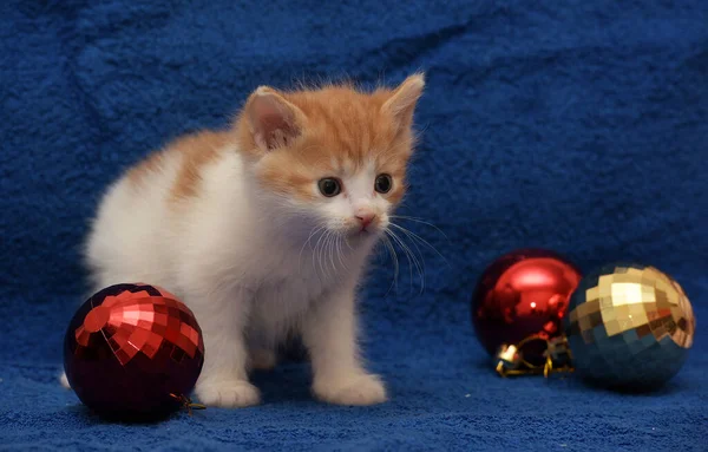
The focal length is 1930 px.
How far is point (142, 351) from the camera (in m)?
0.829
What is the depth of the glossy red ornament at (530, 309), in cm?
95.3
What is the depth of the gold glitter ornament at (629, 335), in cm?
89.8
